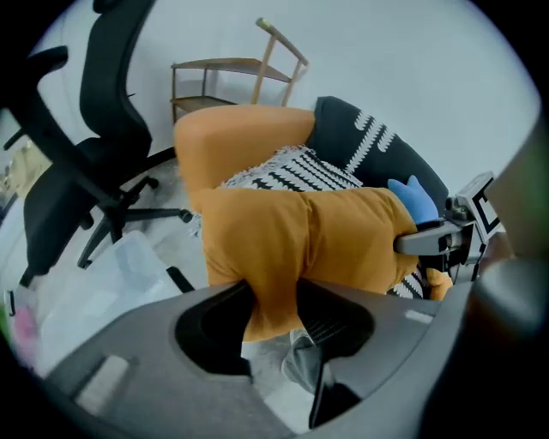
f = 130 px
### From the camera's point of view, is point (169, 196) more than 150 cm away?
Nope

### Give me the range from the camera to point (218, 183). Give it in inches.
Point (218, 183) sits about 9.4 in away.

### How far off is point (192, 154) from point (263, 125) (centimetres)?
Approximately 15.5 cm.

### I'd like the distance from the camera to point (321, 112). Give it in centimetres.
Maybe 44.8 cm.

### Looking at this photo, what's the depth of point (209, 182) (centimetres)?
22.0 cm, roughly.

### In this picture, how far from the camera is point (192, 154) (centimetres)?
About 17.4 cm from the camera.

